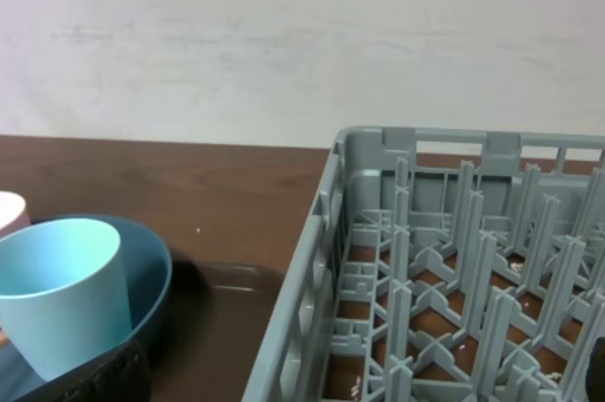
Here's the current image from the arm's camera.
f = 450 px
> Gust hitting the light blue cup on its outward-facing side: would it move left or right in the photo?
right
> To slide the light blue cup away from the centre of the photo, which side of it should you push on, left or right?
right
